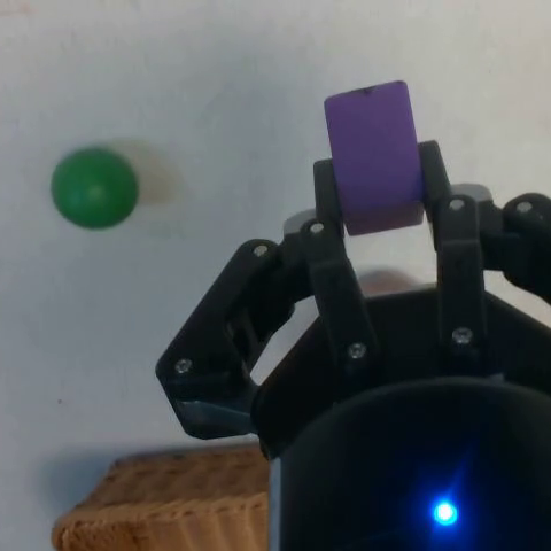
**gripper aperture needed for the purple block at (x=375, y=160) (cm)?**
2.4

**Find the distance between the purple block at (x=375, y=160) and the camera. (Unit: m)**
0.197

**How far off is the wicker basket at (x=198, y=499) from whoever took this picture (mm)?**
475

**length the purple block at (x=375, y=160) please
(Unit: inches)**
1.6

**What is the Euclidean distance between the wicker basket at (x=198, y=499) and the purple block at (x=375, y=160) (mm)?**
341

